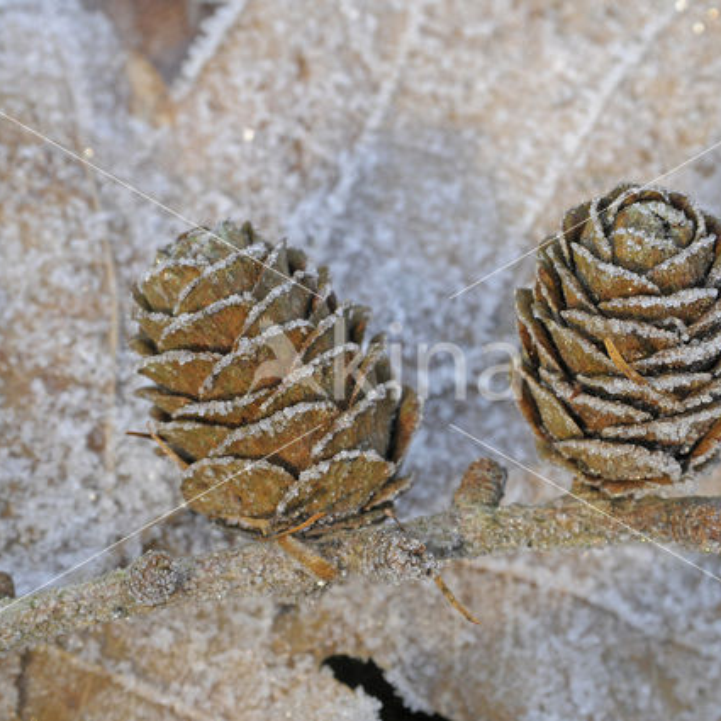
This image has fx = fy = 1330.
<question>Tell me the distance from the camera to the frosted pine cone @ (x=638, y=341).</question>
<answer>The camera is 121 mm from the frosted pine cone @ (x=638, y=341).</answer>
